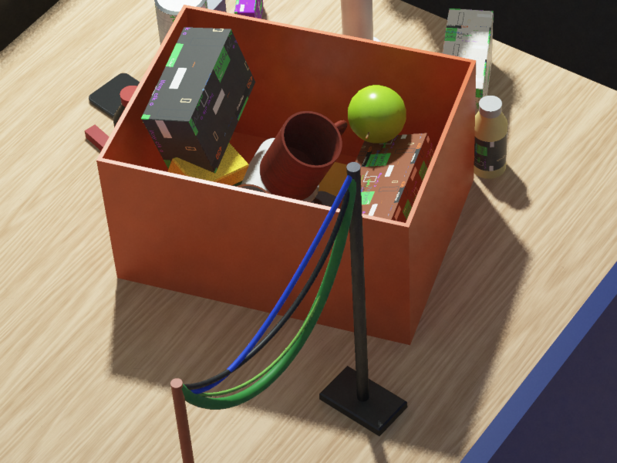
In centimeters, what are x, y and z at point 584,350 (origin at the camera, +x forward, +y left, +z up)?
(184.9, -25.6, -11.0)

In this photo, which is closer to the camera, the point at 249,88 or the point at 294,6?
the point at 249,88

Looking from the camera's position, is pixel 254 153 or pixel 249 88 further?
pixel 254 153

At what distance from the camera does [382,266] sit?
7.947 ft

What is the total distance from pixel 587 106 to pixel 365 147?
1.282 feet

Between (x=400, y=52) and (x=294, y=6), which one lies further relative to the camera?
(x=294, y=6)

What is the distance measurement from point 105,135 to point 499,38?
0.749 metres

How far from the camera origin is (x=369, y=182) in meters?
2.515

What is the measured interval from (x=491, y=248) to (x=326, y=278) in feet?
1.507

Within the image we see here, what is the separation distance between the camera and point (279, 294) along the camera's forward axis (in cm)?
252.8

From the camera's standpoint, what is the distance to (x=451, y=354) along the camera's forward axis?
2.503 metres

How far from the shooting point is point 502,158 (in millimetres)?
2686

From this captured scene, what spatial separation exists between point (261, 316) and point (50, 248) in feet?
1.023

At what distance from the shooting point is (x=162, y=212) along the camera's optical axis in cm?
248.5

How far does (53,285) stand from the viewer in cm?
261.1

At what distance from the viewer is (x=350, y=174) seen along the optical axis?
7.044 ft

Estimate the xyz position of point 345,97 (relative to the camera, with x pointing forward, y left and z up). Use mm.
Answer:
(2662, -50, 178)
